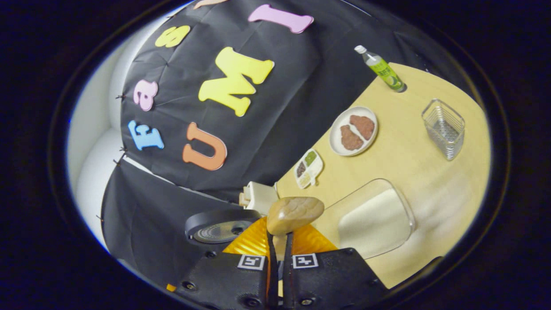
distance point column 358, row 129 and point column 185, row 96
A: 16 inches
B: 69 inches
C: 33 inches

C: 33 inches

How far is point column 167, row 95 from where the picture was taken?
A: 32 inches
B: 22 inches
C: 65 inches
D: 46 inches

B: 22 inches

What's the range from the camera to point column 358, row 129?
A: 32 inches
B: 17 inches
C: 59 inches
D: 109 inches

B: 17 inches

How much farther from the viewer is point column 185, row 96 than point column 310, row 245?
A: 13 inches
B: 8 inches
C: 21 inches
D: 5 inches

C: 21 inches

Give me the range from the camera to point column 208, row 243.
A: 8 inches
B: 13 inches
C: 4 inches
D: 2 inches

B: 13 inches

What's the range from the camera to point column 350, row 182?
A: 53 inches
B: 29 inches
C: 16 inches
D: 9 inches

C: 16 inches

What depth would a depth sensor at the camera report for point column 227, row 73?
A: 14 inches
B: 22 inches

B: 22 inches

